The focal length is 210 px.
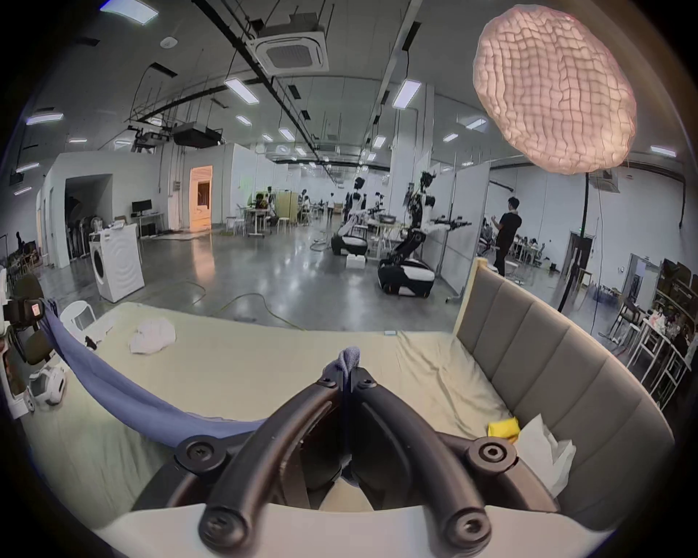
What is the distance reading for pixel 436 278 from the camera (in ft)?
10.584

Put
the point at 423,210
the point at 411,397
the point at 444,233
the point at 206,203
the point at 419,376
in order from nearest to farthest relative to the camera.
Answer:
the point at 411,397
the point at 419,376
the point at 423,210
the point at 444,233
the point at 206,203

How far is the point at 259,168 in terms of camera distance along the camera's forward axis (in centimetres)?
608.2

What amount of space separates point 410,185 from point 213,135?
638.1 cm

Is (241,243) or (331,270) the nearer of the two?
(331,270)

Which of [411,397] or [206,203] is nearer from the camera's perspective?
[411,397]

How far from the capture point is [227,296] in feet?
6.604

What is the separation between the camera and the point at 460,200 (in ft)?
8.249

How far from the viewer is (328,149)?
261.71 inches

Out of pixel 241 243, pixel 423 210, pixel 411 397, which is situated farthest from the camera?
pixel 241 243

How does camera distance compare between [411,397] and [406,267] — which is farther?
[406,267]

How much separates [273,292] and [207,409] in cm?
191.2

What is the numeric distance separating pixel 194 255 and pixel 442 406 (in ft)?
14.275

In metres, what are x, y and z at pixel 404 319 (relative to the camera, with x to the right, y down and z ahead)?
(0.548, 0.396, 1.964)

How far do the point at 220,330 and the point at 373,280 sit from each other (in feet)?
7.598

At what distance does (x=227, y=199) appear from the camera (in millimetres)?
5608

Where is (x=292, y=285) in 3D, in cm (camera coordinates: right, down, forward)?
(-70.0, 7.4, 247.2)

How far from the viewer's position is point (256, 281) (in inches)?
97.72

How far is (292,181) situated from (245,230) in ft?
8.105

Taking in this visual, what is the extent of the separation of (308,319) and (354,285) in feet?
3.196

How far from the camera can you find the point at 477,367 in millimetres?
659

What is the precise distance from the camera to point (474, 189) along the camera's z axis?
213.2cm

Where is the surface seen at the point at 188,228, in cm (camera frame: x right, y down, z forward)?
(-543.4, -173.1, 549.3)
